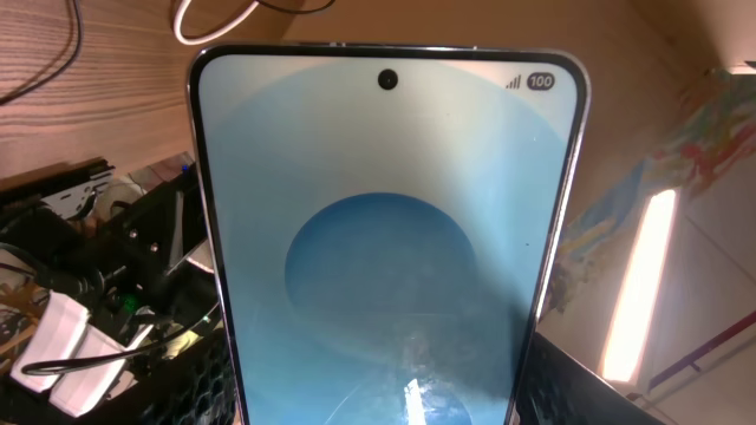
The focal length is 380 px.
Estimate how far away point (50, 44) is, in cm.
35.6
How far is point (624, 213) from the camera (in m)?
2.296
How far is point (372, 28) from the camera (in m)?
0.805
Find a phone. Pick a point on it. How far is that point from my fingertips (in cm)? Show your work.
Where the fingertips would meet: at (374, 349), depth ≈ 9.5 cm
Phone: at (386, 152), depth ≈ 7.2 cm
Ahead = object depth - fingertip depth = 7.2 - 9.5 = -2.3 cm
Right of the fingertips ≈ 0.2 cm
Down from the fingertips ≈ -4.5 cm
Total distance = √(ahead² + right² + down²) = √((-2.3)² + 0.2² + (-4.5)²) = 5.1 cm
